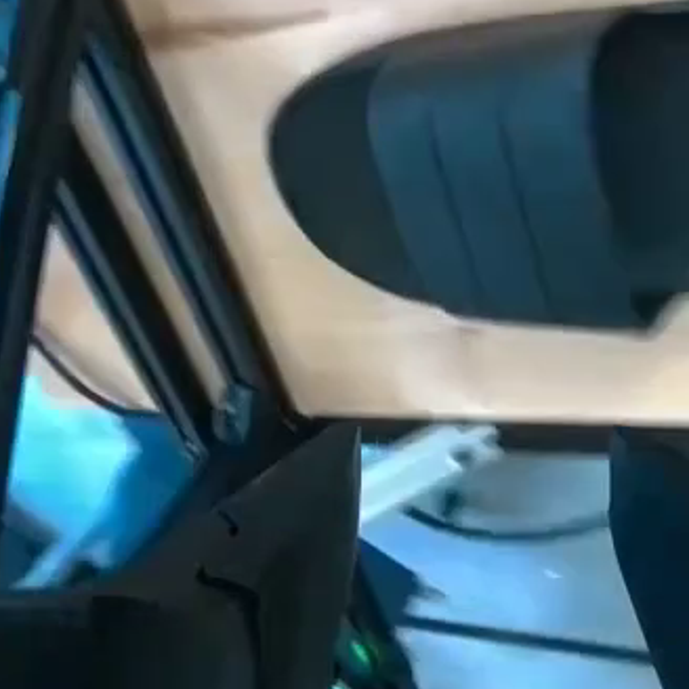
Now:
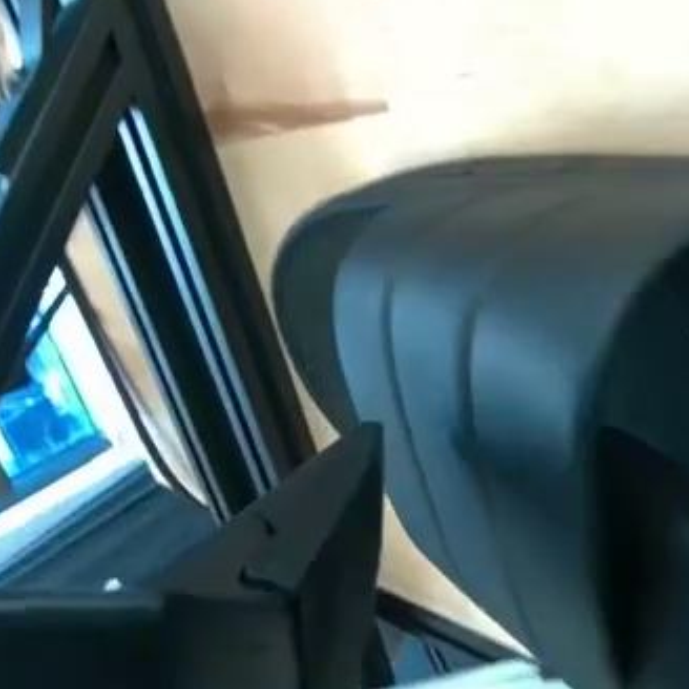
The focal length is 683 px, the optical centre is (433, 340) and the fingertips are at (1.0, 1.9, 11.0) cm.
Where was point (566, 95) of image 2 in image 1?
out of view
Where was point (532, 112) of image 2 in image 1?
[443, 1]
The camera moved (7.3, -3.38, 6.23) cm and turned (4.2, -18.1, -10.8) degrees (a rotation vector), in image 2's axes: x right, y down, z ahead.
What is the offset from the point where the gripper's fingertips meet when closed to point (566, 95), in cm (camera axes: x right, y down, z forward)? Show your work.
Match in image 1: out of view, so can't triangulate
Depth by eye ~ 15.0 cm
Right of the camera = (x - centre x) * depth / focal length = (566 - 433) * 15.0 / 683 = 2.9 cm
Down from the camera = (y - centre y) * depth / focal length = (95 - 340) * 15.0 / 683 = -5.4 cm
From the fingertips = (right, down, depth) - fingertips = (2.9, -5.4, 15.0) - (1.0, 1.9, 11.0) = (1.9, -7.3, 4.0) cm
If I closed now, would that point be between the fingertips? no
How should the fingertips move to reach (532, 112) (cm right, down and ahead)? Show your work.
Match in image 1: (443, 1)
Lens distortion: small
With the camera's turn undone = (443, 1) rotated by (-4.2, 18.1, 10.8) degrees = (725, 69)
Parallax in x = 725 - 532 = 193 px
Pixels from centre = 725 - 433 = 292 px
Depth = (focal length * move right - pixels from centre * move ahead) / parallax = (683 * 7.3 - 292 * 6.23) / 193 = (4985.9 - 1819.16) / 193 = 3166.74 / 193 = 16.4 cm
Right of the camera = (x - centre x) * depth / focal length = (532 - 433) * 16.4 / 683 = 2.4 cm
Down from the camera = (y - centre y) * depth / focal length = (112 - 340) * 16.4 / 683 = -5.5 cm
From the fingertips = (right, down, depth) - fingertips = (2.4, -5.5, 16.4) - (1.0, 1.9, 11.0) = (1.4, -7.4, 5.4) cm
If I closed now, would that point be between the fingertips? no
